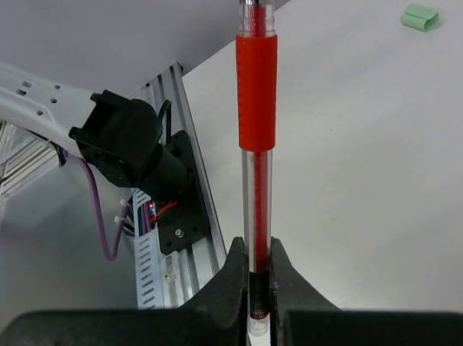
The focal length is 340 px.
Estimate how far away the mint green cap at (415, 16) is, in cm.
40.0
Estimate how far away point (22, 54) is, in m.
0.571
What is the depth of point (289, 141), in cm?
42.1
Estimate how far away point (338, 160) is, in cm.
37.4
